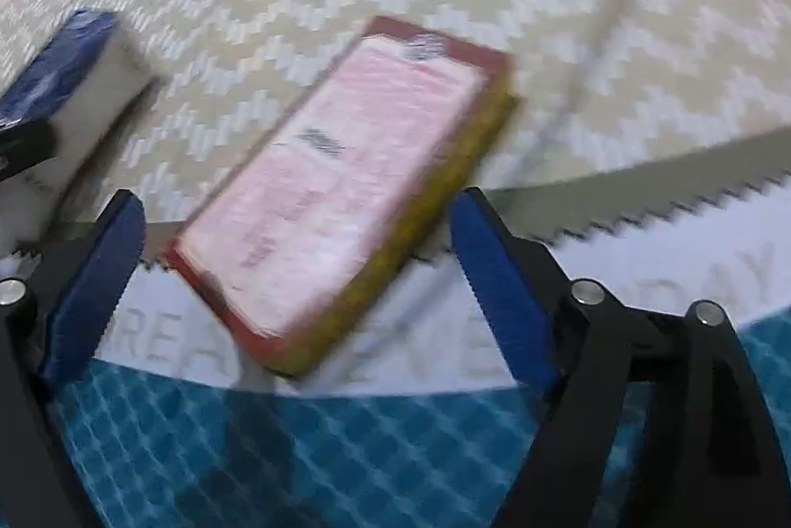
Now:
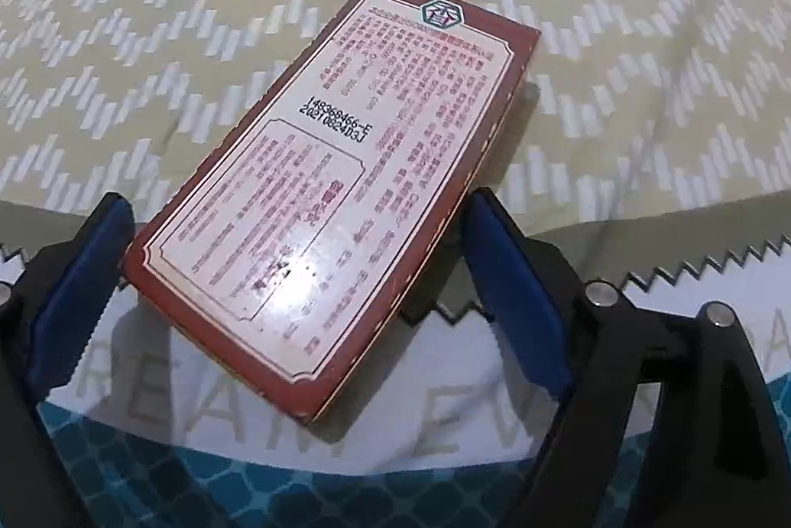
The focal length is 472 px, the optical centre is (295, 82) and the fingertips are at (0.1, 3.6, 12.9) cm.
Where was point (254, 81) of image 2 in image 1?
[240, 109]
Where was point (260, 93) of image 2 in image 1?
[245, 119]
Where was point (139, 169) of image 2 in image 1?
[160, 185]
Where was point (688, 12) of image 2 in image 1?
out of view
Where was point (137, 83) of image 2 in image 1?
[160, 122]
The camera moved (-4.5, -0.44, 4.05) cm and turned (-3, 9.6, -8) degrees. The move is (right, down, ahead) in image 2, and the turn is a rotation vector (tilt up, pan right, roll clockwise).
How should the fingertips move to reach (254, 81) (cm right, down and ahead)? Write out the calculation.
In image 1: (240, 109)
Lens distortion: small
Without the rotation = (240, 109) rotated by (3, -9.6, 8) degrees = (156, 71)
Disparity in x = 156 - 254 = -98 px
Pixels from centre = 156 - 295 = -139 px
Depth = (focal length * move right - pixels from centre * move ahead) / disparity = (472 * (-4.5) - (-139) * 4.05) / (-98) = (-2124 - (-562.95)) / (-98) = -1561.05 / (-98) = 15.9 cm
Right of the camera = (x - centre x) * depth / focal length = (254 - 295) * 15.9 / 472 = -1.4 cm
Down from the camera = (y - centre y) * depth / focal length = (81 - 82) * 15.9 / 472 = 0.0 cm
Offset = (right, down, depth) - fingertips = (-1.4, 0.0, 15.9) - (0.1, 3.6, 12.9) = (-1.5, -3.6, 3.0) cm
If I closed now, would that point be between the fingertips? no
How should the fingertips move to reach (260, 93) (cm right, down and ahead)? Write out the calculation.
In image 1: (245, 119)
Lens distortion: small
Without the rotation = (245, 119) rotated by (3, -9.6, 8) degrees = (160, 82)
Disparity in x = 160 - 260 = -100 px
Pixels from centre = 160 - 295 = -135 px
Depth = (focal length * move right - pixels from centre * move ahead) / disparity = (472 * (-4.5) - (-135) * 4.05) / (-100) = (-2124 - (-546.75)) / (-100) = -1577.25 / (-100) = 15.8 cm
Right of the camera = (x - centre x) * depth / focal length = (260 - 295) * 15.8 / 472 = -1.2 cm
Down from the camera = (y - centre y) * depth / focal length = (93 - 82) * 15.8 / 472 = 0.4 cm
Offset = (right, down, depth) - fingertips = (-1.2, 0.4, 15.8) - (0.1, 3.6, 12.9) = (-1.3, -3.2, 2.9) cm
If I closed now, would that point be between the fingertips? no
